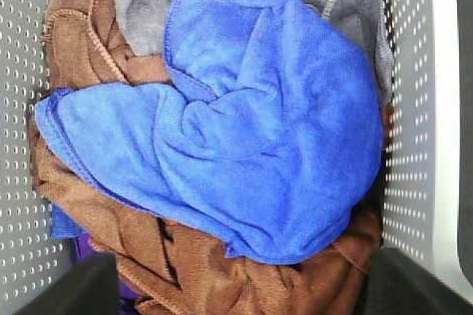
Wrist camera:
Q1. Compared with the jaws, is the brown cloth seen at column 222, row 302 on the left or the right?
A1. left

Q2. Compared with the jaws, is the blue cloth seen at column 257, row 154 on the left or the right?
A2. right

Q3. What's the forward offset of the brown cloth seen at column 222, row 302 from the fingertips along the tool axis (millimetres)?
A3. 170 millimetres

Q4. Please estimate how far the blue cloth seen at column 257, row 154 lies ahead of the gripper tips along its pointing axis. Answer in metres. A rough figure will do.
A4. 0.21 metres

